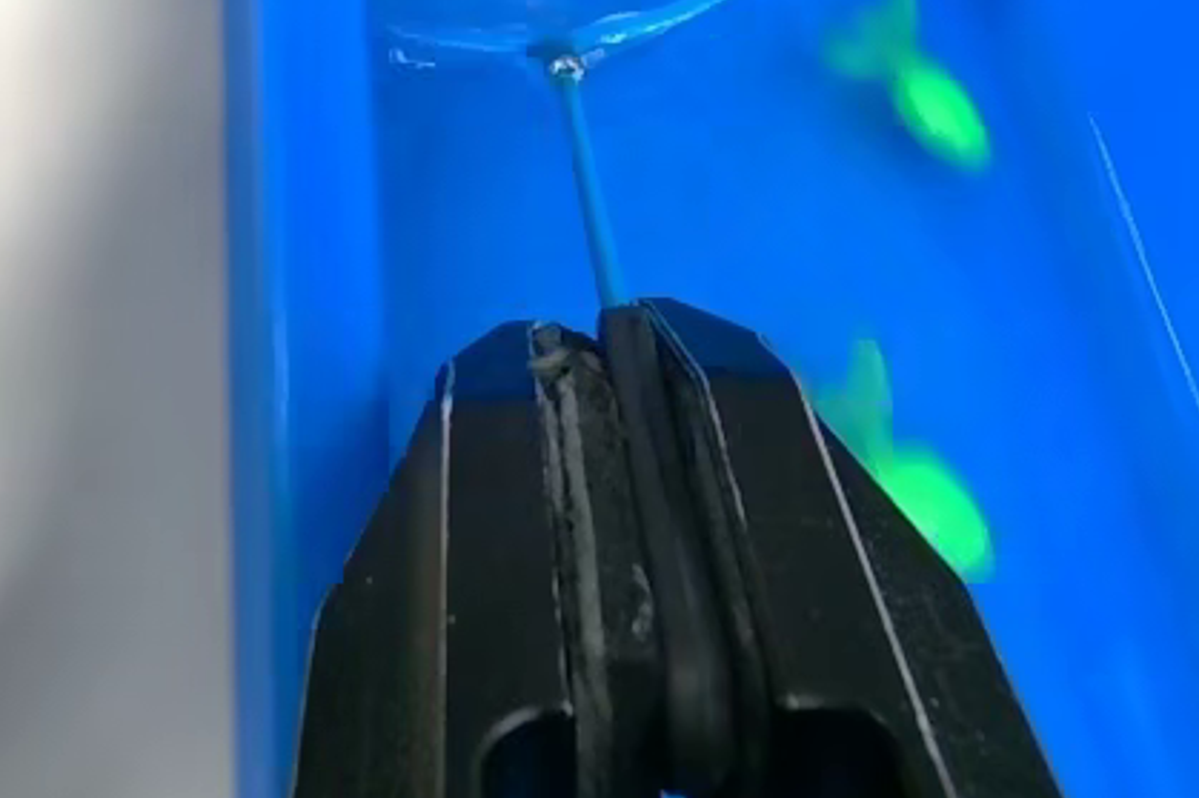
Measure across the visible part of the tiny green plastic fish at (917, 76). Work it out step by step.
Physical span ~ 4.1 cm
Edge pixels: (861, 15), (988, 154)
Apparent span = sqrt((988 - 861)**2 + (154 - 15)**2) = 188 px
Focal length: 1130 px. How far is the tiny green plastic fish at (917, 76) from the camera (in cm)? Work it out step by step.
Depth = focal length * physical span / apparent span = 1130 * 4.1 / 188 = 24.6 cm
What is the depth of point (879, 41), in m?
0.244
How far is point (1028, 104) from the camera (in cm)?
25.8
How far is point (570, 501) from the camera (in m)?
0.066
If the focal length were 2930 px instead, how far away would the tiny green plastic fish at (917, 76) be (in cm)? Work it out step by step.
Depth = focal length * physical span / apparent span = 2930 * 4.1 / 188 = 63.9 cm
